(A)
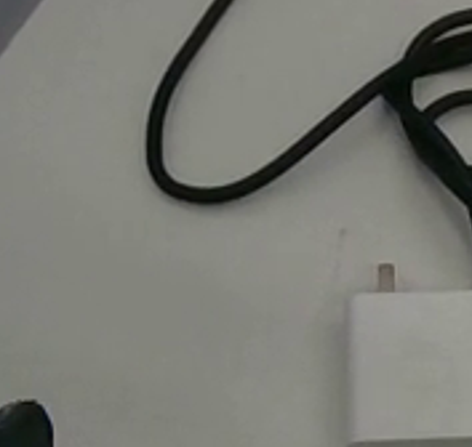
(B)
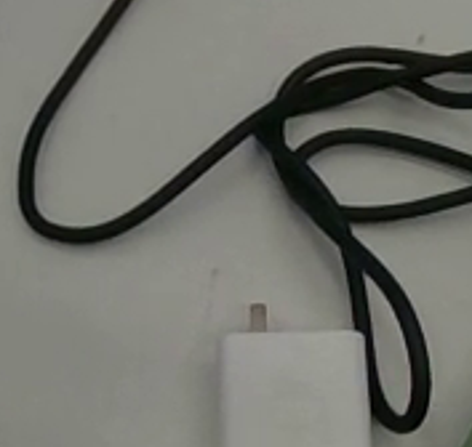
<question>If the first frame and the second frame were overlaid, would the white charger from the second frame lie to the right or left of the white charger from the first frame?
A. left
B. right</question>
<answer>A</answer>
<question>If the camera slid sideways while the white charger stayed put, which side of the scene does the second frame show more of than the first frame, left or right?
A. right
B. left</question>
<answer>A</answer>
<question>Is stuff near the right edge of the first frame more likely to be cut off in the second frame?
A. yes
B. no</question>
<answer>B</answer>
